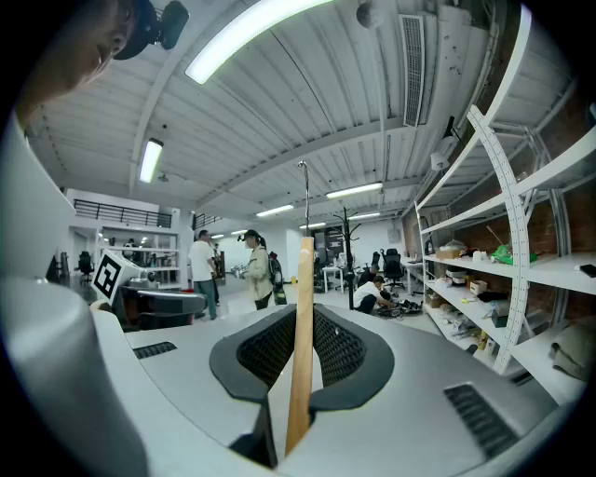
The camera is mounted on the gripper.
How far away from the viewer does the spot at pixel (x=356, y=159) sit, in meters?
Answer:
2.354m
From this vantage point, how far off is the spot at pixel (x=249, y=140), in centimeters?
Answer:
175.6cm
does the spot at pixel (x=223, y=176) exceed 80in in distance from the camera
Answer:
yep
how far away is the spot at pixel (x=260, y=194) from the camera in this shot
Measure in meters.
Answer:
3.633m
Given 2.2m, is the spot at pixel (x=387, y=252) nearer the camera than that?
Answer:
nope
